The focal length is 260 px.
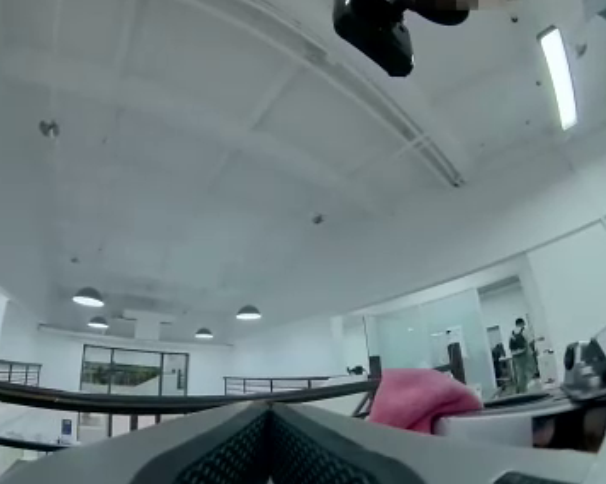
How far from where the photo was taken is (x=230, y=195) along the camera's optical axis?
3.55 m

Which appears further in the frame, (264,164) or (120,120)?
(264,164)

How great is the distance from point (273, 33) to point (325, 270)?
381.0 cm

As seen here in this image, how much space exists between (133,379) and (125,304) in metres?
1.91

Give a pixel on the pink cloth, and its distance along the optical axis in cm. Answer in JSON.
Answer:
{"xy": [419, 397], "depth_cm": 17.4}

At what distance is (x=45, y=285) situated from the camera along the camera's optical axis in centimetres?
402.2

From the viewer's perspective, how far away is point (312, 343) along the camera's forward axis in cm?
513.5

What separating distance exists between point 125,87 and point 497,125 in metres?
4.08

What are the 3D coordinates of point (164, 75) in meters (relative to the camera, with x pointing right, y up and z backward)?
(-1.229, 1.574, -1.991)

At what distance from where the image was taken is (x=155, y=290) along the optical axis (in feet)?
18.32

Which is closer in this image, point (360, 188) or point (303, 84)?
point (303, 84)

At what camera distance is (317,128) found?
278.9 centimetres

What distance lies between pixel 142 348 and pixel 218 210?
14.745ft

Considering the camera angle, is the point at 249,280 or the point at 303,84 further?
the point at 249,280

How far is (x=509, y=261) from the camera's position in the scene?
295.5cm

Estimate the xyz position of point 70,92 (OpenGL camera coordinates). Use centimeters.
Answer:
(-220.7, 155.4, -178.6)

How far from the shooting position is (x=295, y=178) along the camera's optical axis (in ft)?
11.20

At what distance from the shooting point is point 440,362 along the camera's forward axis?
15.194 feet
